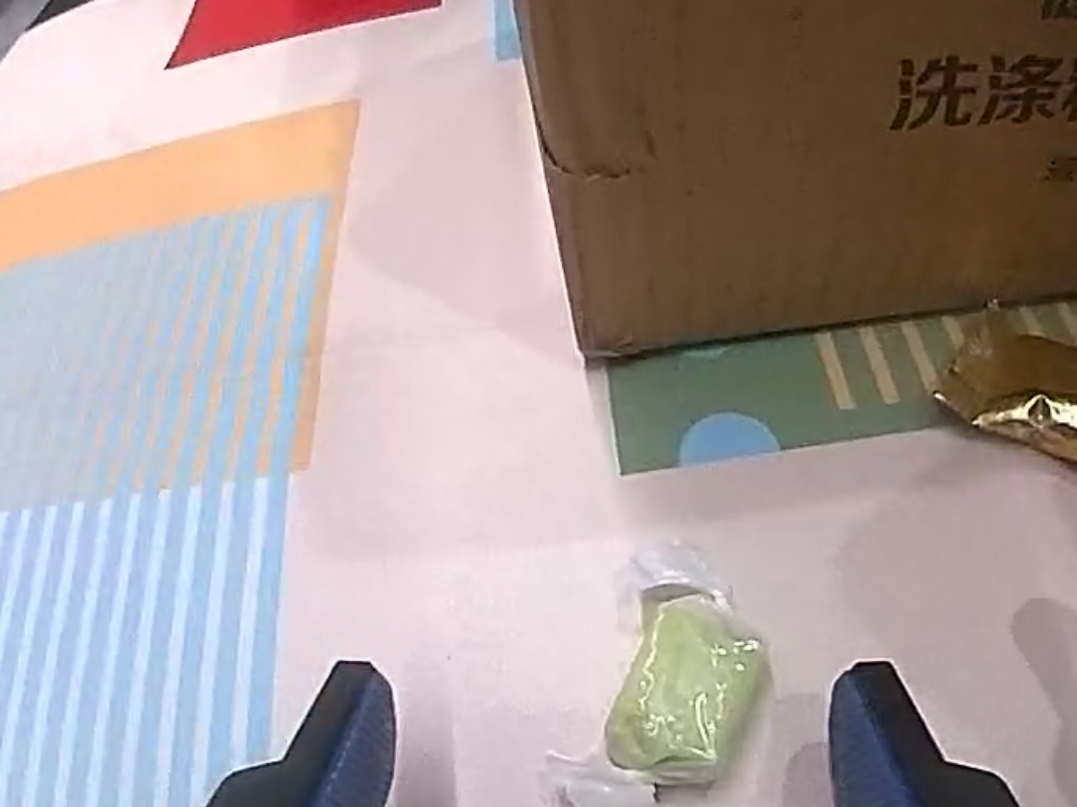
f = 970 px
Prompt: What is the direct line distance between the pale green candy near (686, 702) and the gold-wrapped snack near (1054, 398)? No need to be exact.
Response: ~8 cm

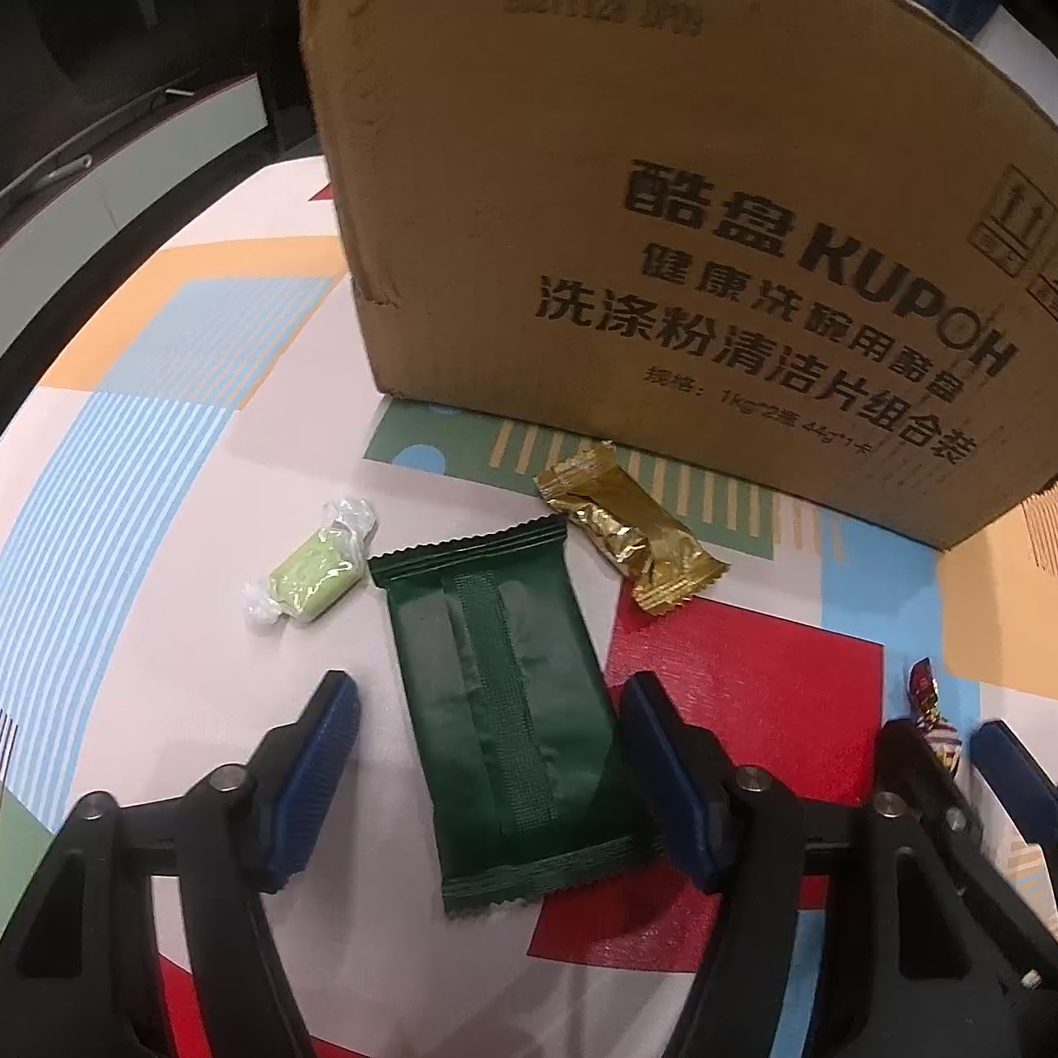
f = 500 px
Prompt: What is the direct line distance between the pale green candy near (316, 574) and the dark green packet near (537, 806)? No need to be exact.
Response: ~8 cm

